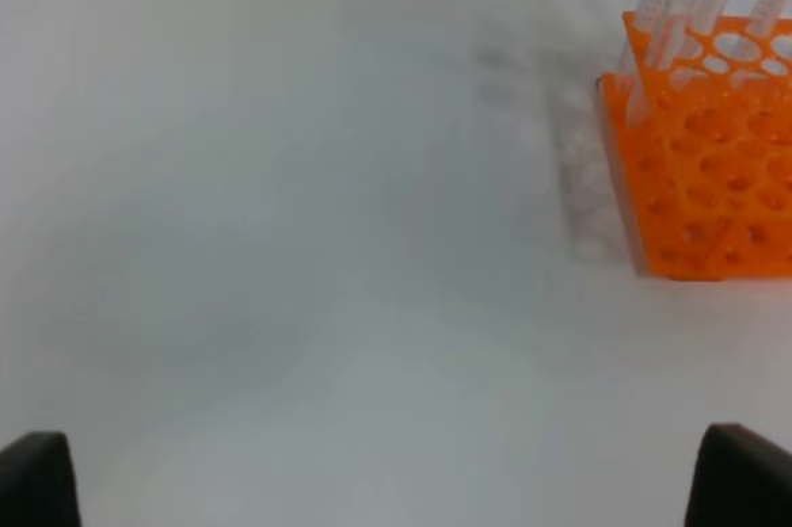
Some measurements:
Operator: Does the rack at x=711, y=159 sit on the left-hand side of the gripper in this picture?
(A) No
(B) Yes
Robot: (A) No
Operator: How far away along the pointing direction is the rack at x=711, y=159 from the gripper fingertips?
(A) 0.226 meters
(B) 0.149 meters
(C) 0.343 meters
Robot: (C) 0.343 meters
